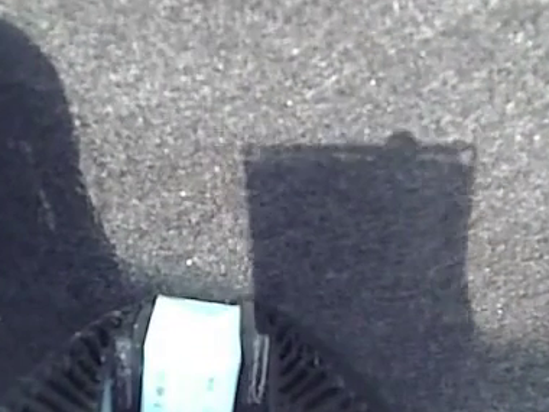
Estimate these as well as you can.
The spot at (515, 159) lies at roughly 11.1 cm from the camera.
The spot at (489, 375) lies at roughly 13.0 cm from the camera.
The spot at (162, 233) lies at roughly 11.4 cm from the camera.
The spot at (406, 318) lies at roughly 12.4 cm from the camera.
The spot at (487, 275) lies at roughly 12.0 cm from the camera.
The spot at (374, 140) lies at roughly 10.9 cm from the camera.
